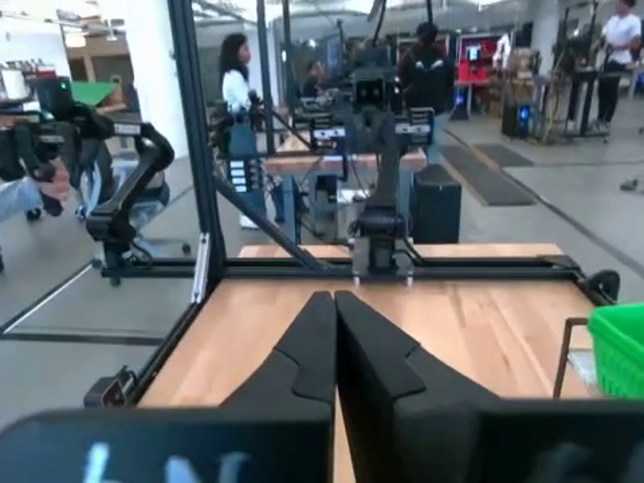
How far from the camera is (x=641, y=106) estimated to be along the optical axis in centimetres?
554.5

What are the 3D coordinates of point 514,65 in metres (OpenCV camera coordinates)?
(2.345, -2.162, 5.476)

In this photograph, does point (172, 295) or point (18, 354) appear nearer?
point (18, 354)

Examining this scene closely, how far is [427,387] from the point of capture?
62mm

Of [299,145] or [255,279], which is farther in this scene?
[299,145]

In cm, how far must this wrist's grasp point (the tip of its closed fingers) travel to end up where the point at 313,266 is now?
83.0

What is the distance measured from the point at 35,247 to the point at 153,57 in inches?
97.12

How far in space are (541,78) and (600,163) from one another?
1.393m

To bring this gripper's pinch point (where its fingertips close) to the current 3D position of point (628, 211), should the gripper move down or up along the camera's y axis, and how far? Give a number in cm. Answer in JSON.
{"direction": "up", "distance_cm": 24.7}

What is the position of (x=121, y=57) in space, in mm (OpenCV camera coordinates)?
(-2308, -2120, 4834)

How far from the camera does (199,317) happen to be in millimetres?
811

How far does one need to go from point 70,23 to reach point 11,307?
3.665m

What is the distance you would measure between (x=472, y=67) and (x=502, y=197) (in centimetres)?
269.0

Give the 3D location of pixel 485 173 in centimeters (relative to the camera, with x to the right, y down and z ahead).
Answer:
(163.5, -68.5, 451.8)

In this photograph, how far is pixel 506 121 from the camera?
5698mm

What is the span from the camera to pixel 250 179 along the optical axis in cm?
227.1

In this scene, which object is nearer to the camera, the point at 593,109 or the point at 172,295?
the point at 172,295

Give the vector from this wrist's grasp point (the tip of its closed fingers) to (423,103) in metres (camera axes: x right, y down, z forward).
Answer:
(0.148, -0.225, 0.557)

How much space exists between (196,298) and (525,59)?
5.788 meters

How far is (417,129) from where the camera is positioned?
25.96 inches

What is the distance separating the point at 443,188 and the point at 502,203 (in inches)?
59.84

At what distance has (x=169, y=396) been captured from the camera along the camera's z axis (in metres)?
0.616

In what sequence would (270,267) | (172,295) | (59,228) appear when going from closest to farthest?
(270,267)
(172,295)
(59,228)

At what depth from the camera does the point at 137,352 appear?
2.130m

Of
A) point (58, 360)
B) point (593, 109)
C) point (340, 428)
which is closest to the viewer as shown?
point (340, 428)

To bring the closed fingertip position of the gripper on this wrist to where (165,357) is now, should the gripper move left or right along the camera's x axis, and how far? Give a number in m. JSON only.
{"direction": "left", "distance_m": 0.261}

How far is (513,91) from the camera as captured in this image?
5562 millimetres
